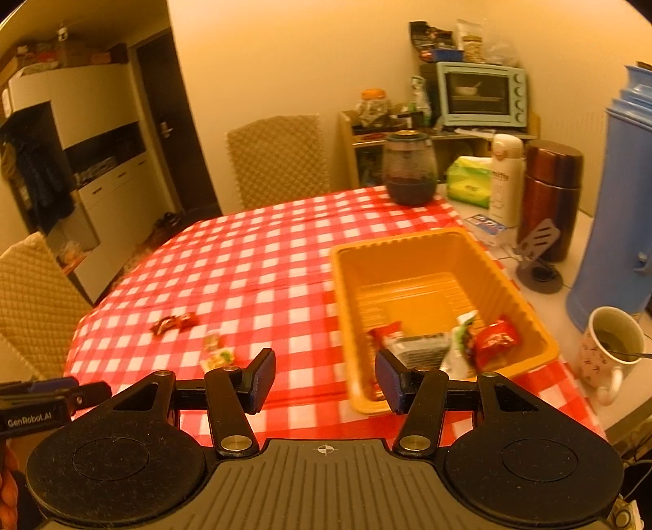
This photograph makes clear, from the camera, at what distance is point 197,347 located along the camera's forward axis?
0.423 meters

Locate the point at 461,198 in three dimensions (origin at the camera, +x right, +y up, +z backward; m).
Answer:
(0.325, 0.196, -0.654)

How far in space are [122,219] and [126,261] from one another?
0.383 metres

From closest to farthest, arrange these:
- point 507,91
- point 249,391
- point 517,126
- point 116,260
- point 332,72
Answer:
1. point 249,391
2. point 507,91
3. point 517,126
4. point 332,72
5. point 116,260

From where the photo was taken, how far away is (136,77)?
2219 mm

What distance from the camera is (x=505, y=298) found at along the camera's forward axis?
0.320 m

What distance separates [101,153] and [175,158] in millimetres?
930

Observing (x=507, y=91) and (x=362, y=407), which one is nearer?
(x=362, y=407)

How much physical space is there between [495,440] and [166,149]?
3.620 metres

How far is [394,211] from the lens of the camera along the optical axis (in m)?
0.661

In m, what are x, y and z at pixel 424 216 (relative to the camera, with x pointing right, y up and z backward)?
(0.214, 0.140, -0.620)

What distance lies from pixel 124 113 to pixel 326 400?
3.279 meters

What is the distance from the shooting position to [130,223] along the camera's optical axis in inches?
93.77

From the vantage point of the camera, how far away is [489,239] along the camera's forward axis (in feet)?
1.597

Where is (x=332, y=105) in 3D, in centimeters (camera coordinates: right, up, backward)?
(3.8, 86.5, -132.3)

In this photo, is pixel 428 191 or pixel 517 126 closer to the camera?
pixel 428 191

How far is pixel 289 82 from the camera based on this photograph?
1.257m

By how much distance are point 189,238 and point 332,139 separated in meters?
0.981

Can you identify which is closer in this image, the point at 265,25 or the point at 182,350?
the point at 182,350

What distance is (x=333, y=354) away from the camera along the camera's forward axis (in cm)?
37.6

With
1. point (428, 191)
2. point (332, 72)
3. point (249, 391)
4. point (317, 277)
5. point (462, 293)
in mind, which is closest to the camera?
point (249, 391)

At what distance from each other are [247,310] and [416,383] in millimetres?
408

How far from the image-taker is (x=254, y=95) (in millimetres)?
1285
